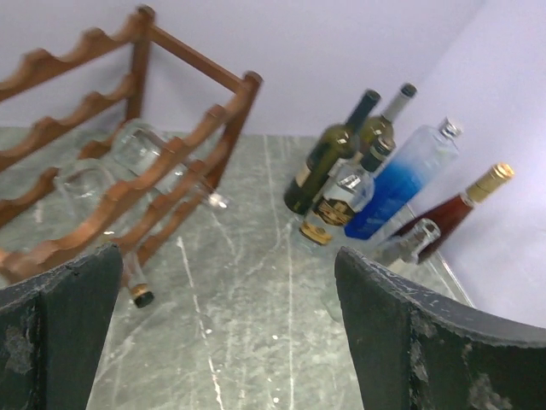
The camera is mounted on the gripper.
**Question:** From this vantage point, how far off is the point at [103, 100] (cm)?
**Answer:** 58.8 centimetres

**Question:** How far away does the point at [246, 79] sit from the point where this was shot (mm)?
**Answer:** 555 millimetres

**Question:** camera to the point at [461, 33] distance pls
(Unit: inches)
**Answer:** 34.8 inches

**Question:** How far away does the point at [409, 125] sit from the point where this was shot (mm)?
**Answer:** 1020 millimetres

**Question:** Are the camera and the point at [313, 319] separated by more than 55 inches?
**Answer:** no

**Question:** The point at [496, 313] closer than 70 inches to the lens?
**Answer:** yes

